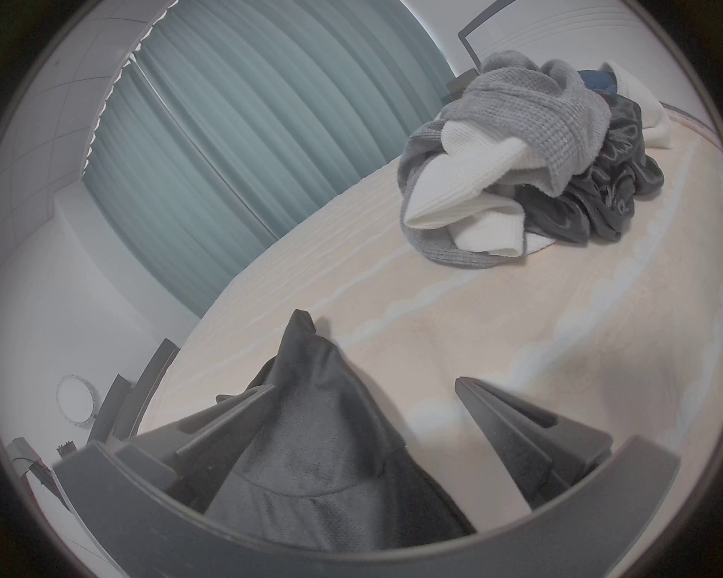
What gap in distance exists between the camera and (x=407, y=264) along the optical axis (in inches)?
7.20

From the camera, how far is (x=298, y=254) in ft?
1.614

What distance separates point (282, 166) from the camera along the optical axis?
113.2 centimetres

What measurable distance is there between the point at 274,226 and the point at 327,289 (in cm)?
138.4

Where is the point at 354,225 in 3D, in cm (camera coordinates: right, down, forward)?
(-1.3, -12.7, 38.0)

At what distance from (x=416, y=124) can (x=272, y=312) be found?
55.92 inches

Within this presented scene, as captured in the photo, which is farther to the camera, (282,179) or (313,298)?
(282,179)

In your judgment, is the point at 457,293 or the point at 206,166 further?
the point at 206,166

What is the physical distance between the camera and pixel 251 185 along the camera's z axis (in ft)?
3.886

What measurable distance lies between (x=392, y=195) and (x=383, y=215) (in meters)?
0.087

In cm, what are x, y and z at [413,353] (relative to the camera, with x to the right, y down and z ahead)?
(3.3, 4.0, 11.5)

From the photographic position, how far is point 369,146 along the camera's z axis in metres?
1.094

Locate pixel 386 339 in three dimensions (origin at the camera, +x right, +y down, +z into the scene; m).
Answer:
(0.018, 0.036, 0.135)

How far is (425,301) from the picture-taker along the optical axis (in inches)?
5.47

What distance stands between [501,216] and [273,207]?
4.939ft

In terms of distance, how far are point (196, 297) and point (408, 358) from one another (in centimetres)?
254.5

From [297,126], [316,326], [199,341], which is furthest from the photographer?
[297,126]

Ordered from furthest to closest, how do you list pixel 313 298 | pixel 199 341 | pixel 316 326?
1. pixel 199 341
2. pixel 313 298
3. pixel 316 326

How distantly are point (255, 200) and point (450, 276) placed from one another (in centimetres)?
153.7

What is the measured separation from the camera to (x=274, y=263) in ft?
2.024

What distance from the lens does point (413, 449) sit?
0.249ft

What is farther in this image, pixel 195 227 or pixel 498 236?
pixel 195 227

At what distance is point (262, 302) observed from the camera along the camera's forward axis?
0.383m
